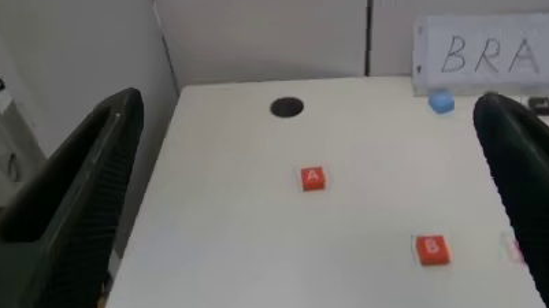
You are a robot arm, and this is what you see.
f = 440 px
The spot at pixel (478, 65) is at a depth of 72.3 centimetres.
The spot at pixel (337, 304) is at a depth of 49.5 centimetres.
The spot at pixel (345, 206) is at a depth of 59.4 centimetres.
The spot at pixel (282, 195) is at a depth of 61.8 centimetres.
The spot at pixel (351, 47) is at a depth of 76.2 centimetres.
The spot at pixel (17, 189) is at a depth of 142.2 centimetres.
